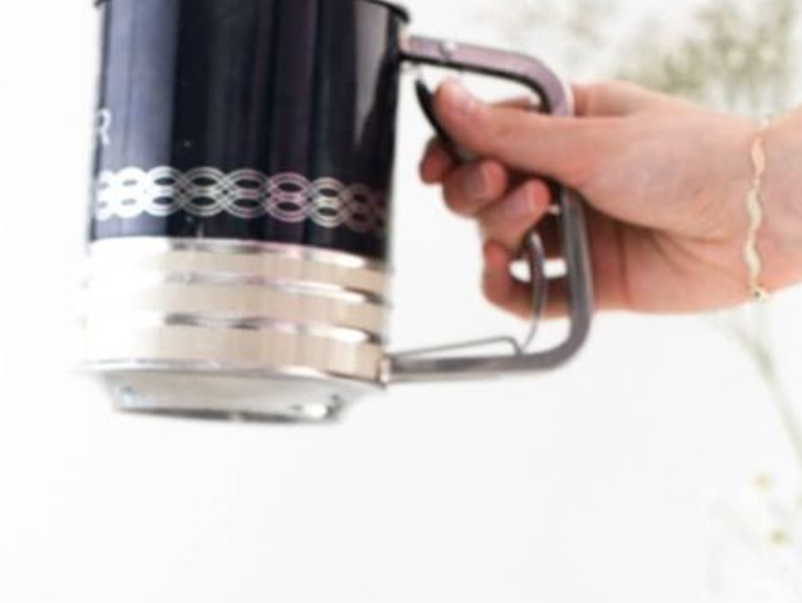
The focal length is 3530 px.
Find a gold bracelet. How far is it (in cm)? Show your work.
Pixel: (755, 217)
Edges: (753, 303), (760, 118)
Span in the image = sqrt((760 - 753)^2 + (303 - 118)^2) = 185 px
Physical span: about 6.2 cm
Distance from the camera = focal length * physical span / span in the image = 3530 * 6.2 / 185 = 118.3 cm
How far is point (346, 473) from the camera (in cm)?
150.9
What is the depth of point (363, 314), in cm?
103.0
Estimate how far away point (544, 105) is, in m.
1.12
